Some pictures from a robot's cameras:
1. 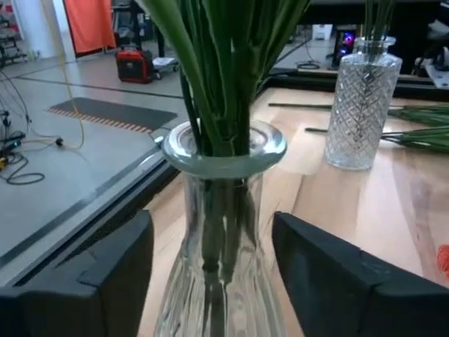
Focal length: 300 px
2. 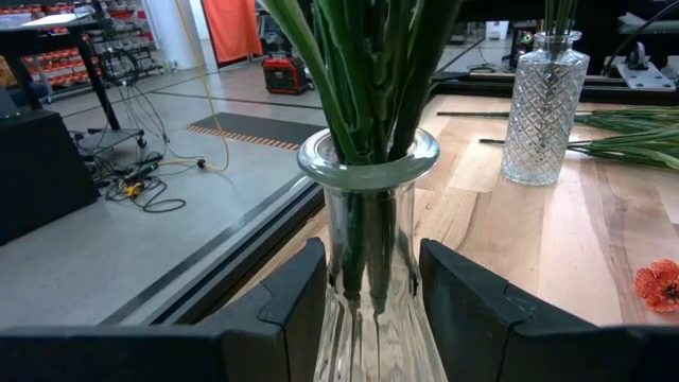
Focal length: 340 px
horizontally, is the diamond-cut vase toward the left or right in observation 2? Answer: right
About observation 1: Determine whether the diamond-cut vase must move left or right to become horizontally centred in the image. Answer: left
